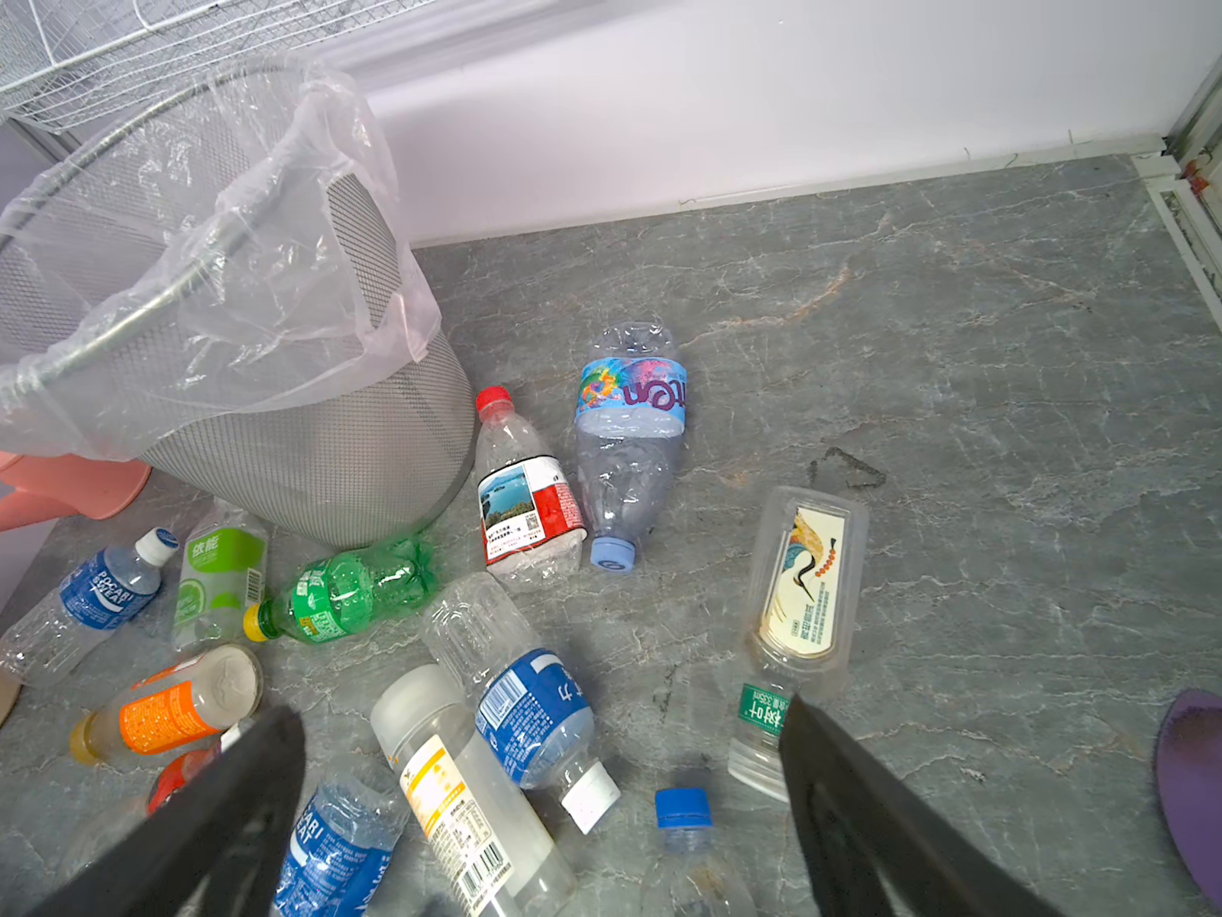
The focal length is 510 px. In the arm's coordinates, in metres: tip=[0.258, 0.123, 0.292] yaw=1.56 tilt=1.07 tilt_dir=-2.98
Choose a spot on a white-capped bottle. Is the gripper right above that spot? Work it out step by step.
White-capped bottle: at (500, 861)
Spot straight below the gripper: (672, 787)
Offset right in the picture ≈ -0.095 m
Offset up in the picture ≈ -0.033 m
Picture right, in the arm's axes = (cos(yaw), sin(yaw)) = (cos(1.56), sin(1.56)) = (0.011, 1.000)
Picture up, in the arm's axes = (-sin(yaw), cos(yaw)) = (-1.000, 0.011)
Move = offset right × picture right + offset up × picture up = -0.095 × (0.011, 1.000) + (-0.033) × (-1.000, 0.011) = (0.032, -0.095) m
Target = tip + move = (0.258, 0.123) + (0.032, -0.095) = (0.290, 0.028) m
Length of the move = √(0.032² + (-0.095)²) = 0.100 m
Lined up (within 0.02 m)? 0.100 ≥ 0.02, so no
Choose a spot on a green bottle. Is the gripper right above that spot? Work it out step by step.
Green bottle: at (373, 584)
Spot straight below the gripper: (672, 787)
Offset right in the picture ≈ -0.213 m
Offset up in the picture ≈ 0.128 m
Picture right, in the arm's axes = (cos(yaw), sin(yaw)) = (cos(1.56), sin(1.56)) = (0.011, 1.000)
Picture up, in the arm's axes = (-sin(yaw), cos(yaw)) = (-1.000, 0.011)
Move = offset right × picture right + offset up × picture up = -0.213 × (0.011, 1.000) + 0.128 × (-1.000, 0.011) = (-0.130, -0.212) m
Target = tip + move = (0.258, 0.123) + (-0.130, -0.212) = (0.128, -0.089) m
Length of the move = √((-0.130)² + (-0.212)²) = 0.249 m
Lined up (within 0.02 m)? 0.249 ≥ 0.02, so no
